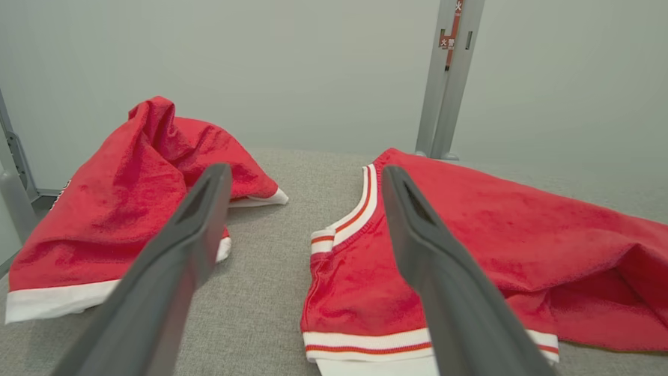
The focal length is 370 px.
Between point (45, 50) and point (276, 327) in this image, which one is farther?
point (45, 50)

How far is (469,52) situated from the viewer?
724mm

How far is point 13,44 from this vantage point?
683 mm

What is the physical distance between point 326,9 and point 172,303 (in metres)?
0.71

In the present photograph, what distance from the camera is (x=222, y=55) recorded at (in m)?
0.71

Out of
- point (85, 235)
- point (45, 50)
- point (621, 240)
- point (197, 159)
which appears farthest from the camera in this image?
point (45, 50)

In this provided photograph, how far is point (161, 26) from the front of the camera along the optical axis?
0.68m

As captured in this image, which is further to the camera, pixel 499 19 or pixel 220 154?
pixel 499 19

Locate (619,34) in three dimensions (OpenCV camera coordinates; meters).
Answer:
(0.540, -0.291, 0.707)

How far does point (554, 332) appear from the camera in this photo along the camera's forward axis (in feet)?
0.83

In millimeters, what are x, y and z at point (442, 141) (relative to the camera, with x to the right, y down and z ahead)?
(235, -102, 823)

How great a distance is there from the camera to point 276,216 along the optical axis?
357 mm

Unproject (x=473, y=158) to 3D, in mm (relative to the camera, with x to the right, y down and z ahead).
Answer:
(305, -67, 837)

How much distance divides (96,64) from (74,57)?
49 millimetres

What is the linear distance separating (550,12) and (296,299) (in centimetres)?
72.3

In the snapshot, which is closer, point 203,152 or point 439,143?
point 203,152

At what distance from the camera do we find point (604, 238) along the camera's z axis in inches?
10.49

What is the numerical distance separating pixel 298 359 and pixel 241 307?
5.7 centimetres

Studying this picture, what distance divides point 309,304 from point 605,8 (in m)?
0.79

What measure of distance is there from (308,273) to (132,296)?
242mm

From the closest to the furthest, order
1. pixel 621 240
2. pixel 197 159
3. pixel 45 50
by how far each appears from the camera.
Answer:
pixel 621 240 < pixel 197 159 < pixel 45 50

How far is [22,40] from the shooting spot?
2.233 feet

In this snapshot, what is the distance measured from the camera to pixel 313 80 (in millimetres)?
747
